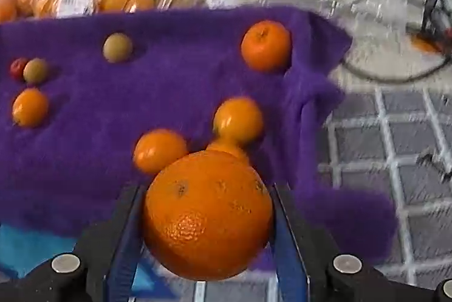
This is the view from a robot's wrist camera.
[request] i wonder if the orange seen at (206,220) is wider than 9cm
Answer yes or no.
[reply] no
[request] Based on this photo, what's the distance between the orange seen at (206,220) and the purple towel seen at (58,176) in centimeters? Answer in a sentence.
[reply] The straight-line distance between the orange seen at (206,220) and the purple towel seen at (58,176) is 20.5cm.
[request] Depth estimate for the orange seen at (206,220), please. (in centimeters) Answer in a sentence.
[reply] The distance between the lens and the orange seen at (206,220) is 9.5cm.
